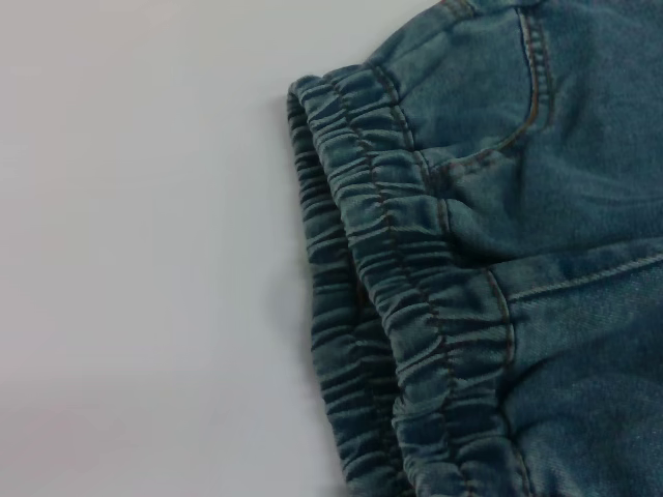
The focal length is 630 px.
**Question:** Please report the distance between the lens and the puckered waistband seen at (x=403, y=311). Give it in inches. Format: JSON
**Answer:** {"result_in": 8.9}

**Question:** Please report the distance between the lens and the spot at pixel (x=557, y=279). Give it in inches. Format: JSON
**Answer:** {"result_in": 9.1}

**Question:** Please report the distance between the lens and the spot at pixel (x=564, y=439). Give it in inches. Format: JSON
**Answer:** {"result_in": 8.5}

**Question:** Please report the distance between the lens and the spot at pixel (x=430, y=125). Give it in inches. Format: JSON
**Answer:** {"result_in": 10.9}

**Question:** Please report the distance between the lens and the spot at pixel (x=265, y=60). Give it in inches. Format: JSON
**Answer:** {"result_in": 12.4}

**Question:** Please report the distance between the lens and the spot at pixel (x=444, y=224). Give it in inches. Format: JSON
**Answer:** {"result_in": 9.8}

